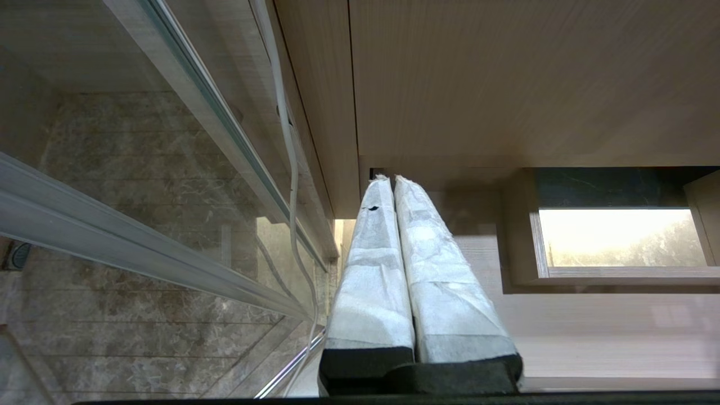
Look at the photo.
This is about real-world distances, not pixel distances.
Point 198,316 and point 702,88 are 100.7 cm apart.
The distance from the camera to point 702,88 is 38.2 cm.
The depth of point 112,333 is 90.0 cm.
